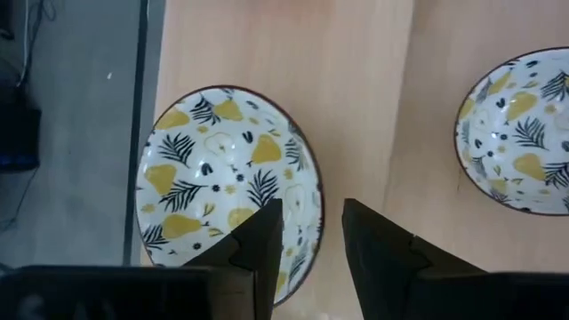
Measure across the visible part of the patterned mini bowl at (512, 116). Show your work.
Physical span ~ 11.2 cm
Edges: (512, 60), (512, 208)
Apparent span = 208 - 60 = 148 px
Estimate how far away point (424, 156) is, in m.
0.292
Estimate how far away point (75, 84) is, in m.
1.833
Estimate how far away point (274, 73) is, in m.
0.197
